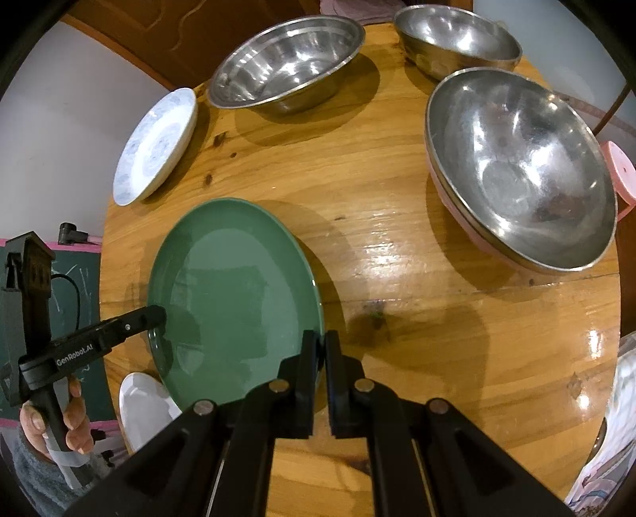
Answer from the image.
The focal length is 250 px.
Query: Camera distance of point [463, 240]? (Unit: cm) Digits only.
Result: 13.7
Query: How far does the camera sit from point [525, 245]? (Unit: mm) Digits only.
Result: 76
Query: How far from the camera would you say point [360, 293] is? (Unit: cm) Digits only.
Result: 15.6
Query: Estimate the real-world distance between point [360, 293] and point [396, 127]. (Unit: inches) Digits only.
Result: 5.2
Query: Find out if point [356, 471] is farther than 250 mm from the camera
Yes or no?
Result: no
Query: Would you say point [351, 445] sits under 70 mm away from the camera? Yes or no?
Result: no
